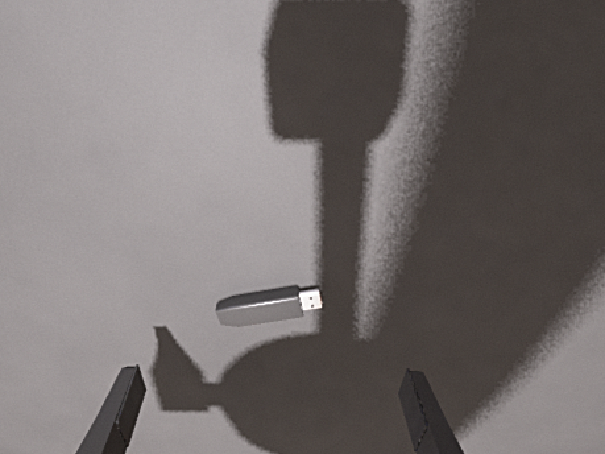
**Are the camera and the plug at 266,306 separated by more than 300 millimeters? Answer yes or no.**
No

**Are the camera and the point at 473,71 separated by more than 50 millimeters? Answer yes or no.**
Yes

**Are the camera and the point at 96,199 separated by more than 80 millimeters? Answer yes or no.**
Yes

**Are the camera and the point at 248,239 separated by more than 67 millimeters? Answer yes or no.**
Yes

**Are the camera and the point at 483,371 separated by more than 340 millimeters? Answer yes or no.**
No

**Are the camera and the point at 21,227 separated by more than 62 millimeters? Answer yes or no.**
Yes

